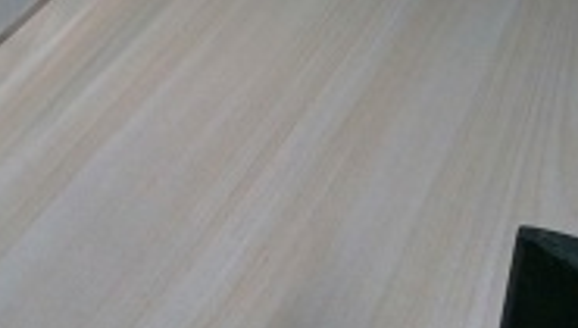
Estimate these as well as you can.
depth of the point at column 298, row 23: 225 millimetres
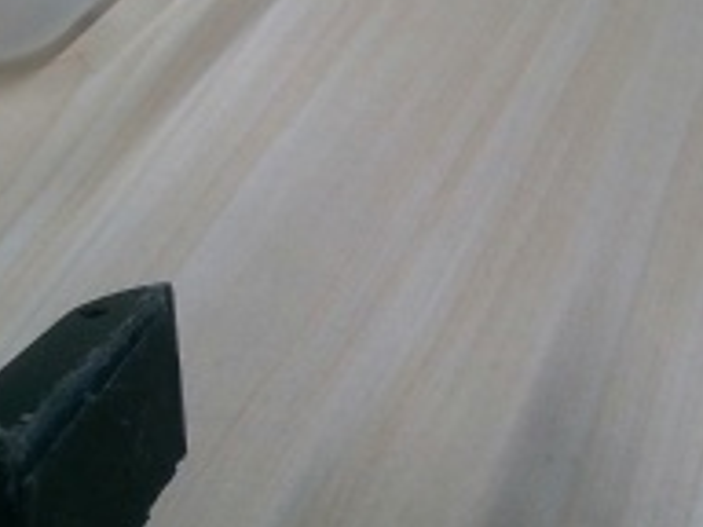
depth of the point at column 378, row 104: 178 millimetres
